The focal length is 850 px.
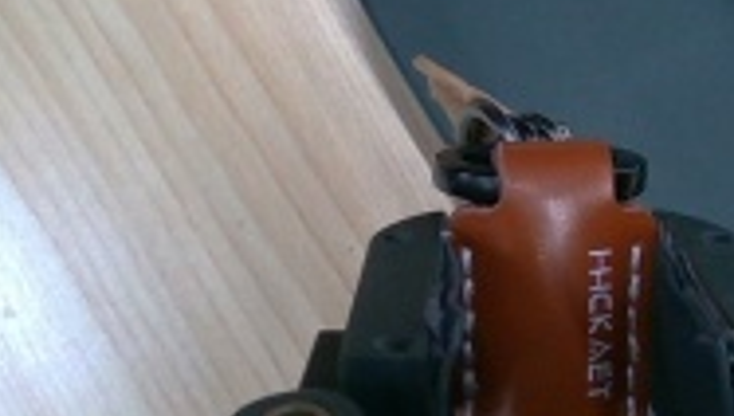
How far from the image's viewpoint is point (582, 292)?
9.0 cm

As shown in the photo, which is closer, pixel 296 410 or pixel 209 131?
pixel 296 410

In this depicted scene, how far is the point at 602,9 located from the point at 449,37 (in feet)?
0.140

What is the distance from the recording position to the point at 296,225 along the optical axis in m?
0.240

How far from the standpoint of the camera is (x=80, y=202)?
251 millimetres

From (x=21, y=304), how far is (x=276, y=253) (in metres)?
0.074

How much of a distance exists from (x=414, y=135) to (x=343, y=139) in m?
0.020

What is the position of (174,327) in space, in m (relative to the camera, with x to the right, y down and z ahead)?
(-0.052, 0.033, 0.243)

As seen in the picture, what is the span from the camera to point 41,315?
250mm

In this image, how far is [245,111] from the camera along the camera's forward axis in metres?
0.245

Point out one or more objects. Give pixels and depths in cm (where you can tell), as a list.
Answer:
- brown leather key fob (551, 304): 9.0 cm
- small metal clip (472, 119)

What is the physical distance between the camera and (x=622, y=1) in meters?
0.229

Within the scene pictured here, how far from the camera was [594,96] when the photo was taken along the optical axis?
0.228m

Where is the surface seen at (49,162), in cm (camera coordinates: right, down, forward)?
(-8.8, -1.2, 25.4)

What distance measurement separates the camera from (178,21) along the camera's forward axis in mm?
251

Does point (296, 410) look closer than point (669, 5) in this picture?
Yes

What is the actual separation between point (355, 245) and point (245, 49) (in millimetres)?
64

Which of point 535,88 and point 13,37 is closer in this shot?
point 535,88
